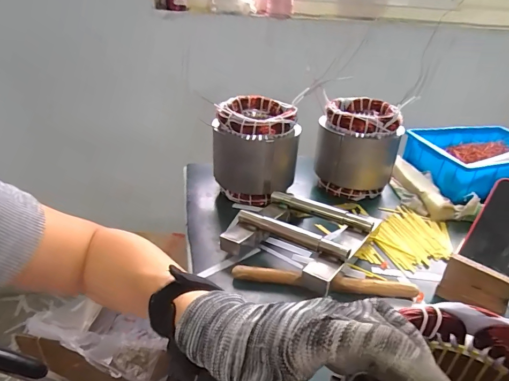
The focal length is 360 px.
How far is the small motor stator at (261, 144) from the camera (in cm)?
67.6
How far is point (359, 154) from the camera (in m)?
0.648
